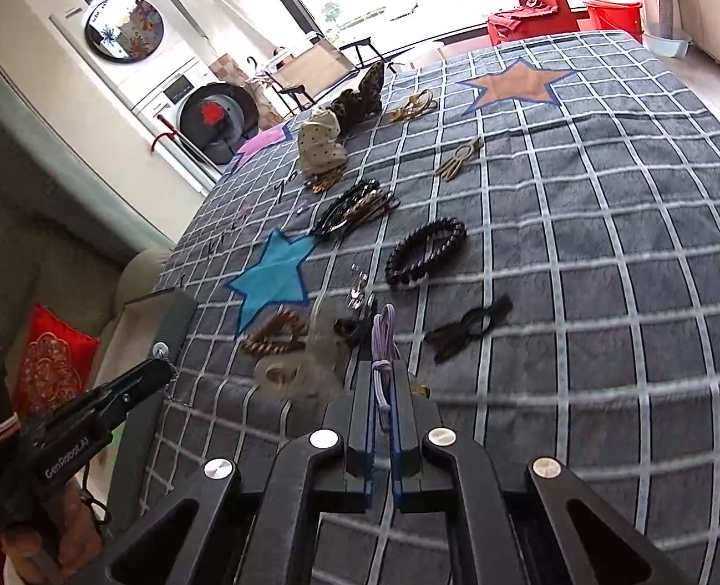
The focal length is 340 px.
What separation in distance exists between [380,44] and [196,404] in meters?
2.268

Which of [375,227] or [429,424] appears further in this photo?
[375,227]

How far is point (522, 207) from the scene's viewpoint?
0.702 feet

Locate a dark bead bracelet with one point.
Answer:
(426, 251)

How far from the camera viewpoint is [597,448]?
0.388ft

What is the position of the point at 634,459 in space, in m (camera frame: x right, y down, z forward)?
(0.124, 0.078, 0.104)

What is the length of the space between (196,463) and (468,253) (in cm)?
27.6

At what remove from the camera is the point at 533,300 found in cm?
17.7

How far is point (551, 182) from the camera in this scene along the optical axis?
0.211m

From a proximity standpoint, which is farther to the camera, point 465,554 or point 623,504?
point 623,504

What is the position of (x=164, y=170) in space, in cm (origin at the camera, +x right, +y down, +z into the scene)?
(-80.1, -48.9, 116.0)

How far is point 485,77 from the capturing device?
34.5cm

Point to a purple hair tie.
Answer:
(385, 346)

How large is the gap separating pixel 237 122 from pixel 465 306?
1.981 m

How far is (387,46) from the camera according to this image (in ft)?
5.796

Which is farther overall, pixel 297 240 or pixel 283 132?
pixel 283 132

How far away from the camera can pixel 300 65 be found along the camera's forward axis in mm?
1484

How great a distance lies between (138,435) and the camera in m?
0.277

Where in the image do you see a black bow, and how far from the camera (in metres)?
(468,332), 0.188 metres

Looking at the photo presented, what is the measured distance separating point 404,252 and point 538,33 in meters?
1.502
